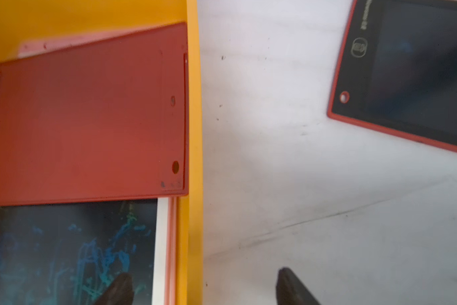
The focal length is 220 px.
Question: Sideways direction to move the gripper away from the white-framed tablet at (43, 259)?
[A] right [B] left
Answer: A

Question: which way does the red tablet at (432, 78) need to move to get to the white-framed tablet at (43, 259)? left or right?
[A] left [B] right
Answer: A

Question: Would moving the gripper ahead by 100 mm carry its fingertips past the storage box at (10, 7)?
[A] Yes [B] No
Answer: B

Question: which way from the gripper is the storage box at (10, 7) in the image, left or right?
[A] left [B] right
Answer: A

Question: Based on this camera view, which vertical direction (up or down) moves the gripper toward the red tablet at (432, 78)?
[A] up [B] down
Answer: A

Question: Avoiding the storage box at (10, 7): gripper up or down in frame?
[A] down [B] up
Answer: A

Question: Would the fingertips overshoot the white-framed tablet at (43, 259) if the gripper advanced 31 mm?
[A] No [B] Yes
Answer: A

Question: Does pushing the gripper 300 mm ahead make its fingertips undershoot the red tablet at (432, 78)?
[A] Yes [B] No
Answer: B

